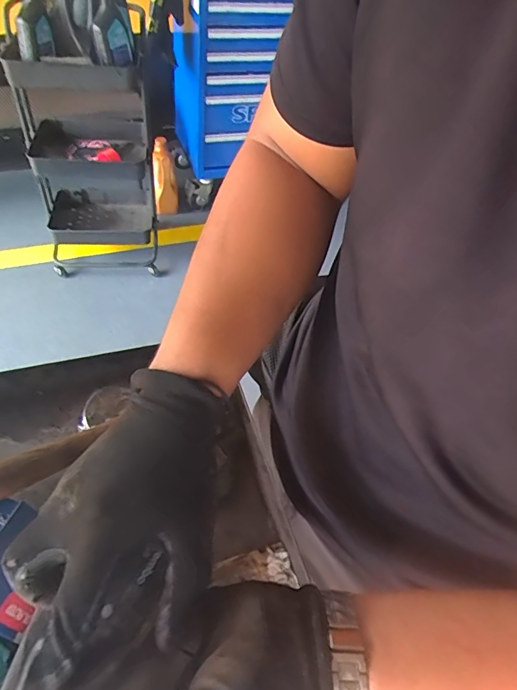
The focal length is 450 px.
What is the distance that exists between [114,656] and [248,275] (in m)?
0.239

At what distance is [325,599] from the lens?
0.274m

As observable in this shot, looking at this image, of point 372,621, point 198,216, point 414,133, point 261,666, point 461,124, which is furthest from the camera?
point 198,216

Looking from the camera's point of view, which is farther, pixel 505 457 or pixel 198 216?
pixel 198 216

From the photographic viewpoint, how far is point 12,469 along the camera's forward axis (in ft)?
1.228

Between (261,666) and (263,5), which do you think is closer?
(261,666)

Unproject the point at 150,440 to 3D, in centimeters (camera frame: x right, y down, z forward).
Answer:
(-6.4, 5.6, 26.6)

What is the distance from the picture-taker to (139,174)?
145.4 centimetres

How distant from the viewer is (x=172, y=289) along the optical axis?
6.029ft

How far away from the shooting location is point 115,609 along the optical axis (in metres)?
0.262

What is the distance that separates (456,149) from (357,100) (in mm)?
87

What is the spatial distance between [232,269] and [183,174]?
7.237 feet

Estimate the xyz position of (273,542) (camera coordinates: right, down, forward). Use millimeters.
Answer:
(15, 198, 460)

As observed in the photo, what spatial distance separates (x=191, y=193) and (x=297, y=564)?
1.811 m

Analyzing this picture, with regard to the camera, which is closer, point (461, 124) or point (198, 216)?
point (461, 124)

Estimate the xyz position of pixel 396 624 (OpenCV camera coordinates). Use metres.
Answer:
(0.076, 0.155, 0.258)

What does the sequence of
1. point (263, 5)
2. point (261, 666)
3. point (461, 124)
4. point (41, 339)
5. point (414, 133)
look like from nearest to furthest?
point (461, 124), point (414, 133), point (261, 666), point (263, 5), point (41, 339)

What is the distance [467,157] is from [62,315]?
1749mm

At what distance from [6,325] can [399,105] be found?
5.754 ft

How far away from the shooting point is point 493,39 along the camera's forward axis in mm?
160

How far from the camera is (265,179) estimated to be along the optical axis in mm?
334

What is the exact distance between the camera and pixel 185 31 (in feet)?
5.103

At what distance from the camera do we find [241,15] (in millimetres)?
1458
